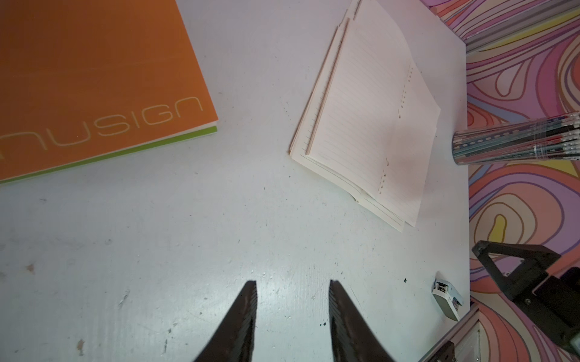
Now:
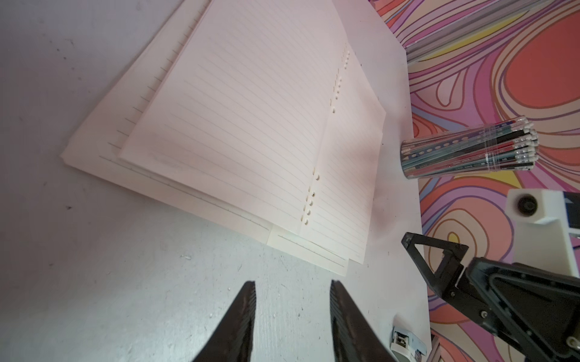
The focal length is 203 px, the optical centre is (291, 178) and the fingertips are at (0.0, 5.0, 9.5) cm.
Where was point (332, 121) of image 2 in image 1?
[398, 124]
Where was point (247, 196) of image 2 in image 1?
[354, 174]
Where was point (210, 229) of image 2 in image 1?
[335, 191]
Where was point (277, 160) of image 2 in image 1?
[367, 153]
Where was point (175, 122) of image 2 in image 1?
[324, 136]
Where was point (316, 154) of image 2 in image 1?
[387, 148]
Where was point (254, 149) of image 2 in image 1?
[357, 148]
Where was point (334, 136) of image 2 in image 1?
[399, 135]
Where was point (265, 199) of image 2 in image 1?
[362, 176]
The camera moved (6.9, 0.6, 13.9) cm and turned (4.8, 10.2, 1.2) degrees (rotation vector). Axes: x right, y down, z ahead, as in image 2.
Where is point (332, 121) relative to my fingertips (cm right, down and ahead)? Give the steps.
In image 1: (398, 124)
Lens distortion: small, but non-square pixels can throw off triangulation
Depth: about 25.4 cm
Right of the camera: about 5.1 cm
Down from the camera: about -6.7 cm
Offset = (right, down, depth) - fingertips = (5.1, -6.7, 25.4) - (0.0, 5.0, 9.5) = (5.1, -11.7, 15.9) cm
If I closed now, would that point be between the fingertips? no
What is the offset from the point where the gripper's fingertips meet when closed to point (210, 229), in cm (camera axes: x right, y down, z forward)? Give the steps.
In image 1: (335, 191)
Lens distortion: small
Corrected for the turn = (335, 191) rotated by (-4.8, -10.2, -1.2) degrees = (299, 207)
Shift in x = 299 - 210 = 89 px
Pixels from centre = 299 - 291 = 8 px
Depth = (focal length * move right - pixels from centre * move ahead) / shift = (203 * 6.9 - 8 * 13.9) / 89 = (1400.7 - 111.2) / 89 = 1289.5 / 89 = 14.5 cm
Right of the camera: about -5.8 cm
Down from the camera: about 3.4 cm
Offset = (right, down, depth) - fingertips = (-5.8, 3.4, 14.5) - (0.0, 5.0, 9.5) = (-5.8, -1.6, 5.0) cm
If I closed now, would that point be between the fingertips? no
